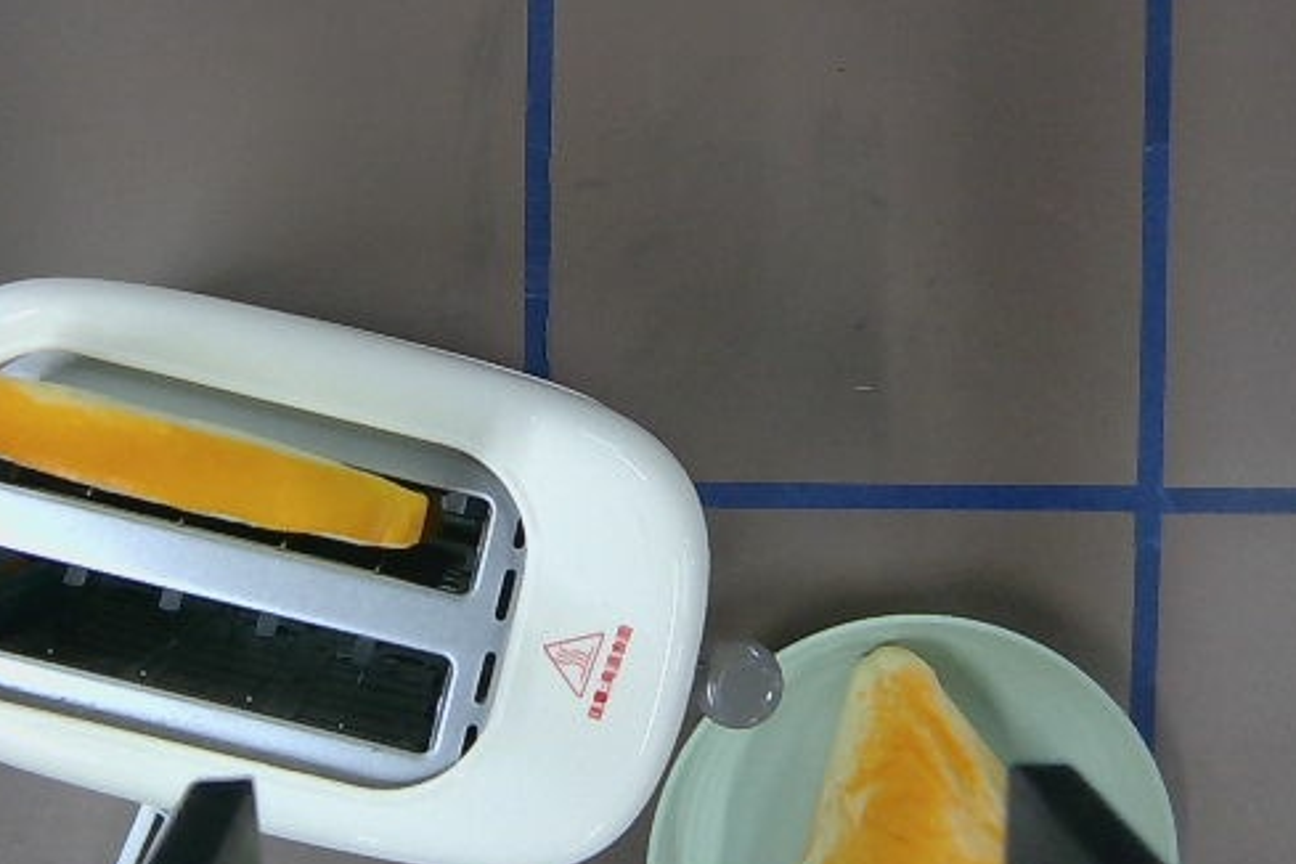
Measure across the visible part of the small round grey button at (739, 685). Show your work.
Physical size ≈ 2.3 cm
Edges: (739, 640), (739, 727)
Size in the image = 727 − 640 = 87 px
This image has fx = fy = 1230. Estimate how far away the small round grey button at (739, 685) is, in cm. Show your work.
Distance from the camera = focal length × physical size ÷ size in the image = 1230 × 2.3 ÷ 87 = 32.5 cm
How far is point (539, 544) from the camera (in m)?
0.314
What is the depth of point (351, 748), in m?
0.318
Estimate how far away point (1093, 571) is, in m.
0.481
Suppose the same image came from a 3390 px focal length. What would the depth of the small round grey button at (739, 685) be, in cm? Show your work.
Distance from the camera = focal length × physical size ÷ size in the image = 3390 × 2.3 ÷ 87 = 89.6 cm
